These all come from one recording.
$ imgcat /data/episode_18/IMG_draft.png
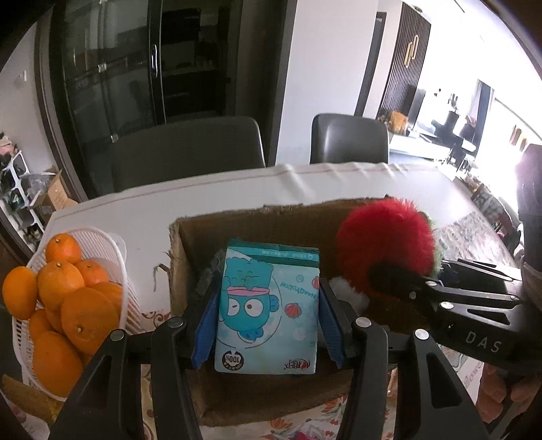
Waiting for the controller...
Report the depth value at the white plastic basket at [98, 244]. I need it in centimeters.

23.2

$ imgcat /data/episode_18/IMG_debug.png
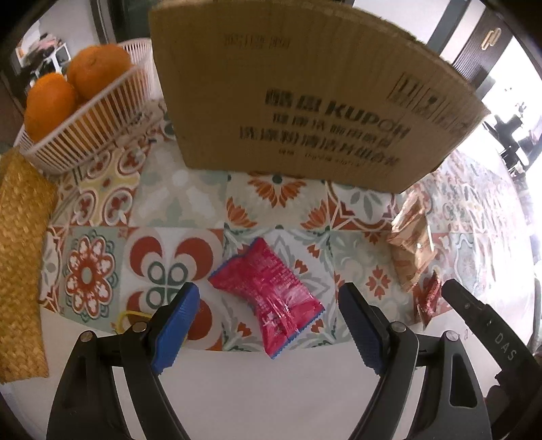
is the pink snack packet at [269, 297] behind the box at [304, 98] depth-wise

Yes.

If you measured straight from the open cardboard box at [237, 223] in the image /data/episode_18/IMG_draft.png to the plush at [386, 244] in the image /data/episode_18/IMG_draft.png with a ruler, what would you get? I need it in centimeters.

11.3

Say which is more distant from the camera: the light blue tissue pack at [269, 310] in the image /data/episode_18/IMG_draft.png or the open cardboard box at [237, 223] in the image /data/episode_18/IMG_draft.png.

open cardboard box

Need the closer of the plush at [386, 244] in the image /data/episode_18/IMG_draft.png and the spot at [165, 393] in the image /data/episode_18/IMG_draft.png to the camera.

spot at [165, 393] in the image /data/episode_18/IMG_draft.png

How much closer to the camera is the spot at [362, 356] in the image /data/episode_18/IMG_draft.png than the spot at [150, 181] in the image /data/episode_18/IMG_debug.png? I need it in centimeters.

12.1

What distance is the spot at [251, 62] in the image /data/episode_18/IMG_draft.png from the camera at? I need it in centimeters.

103.6

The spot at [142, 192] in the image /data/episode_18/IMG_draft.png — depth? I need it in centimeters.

39.5

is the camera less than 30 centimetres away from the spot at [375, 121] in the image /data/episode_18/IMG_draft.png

No.

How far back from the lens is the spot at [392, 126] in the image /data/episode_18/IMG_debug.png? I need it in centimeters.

11.2

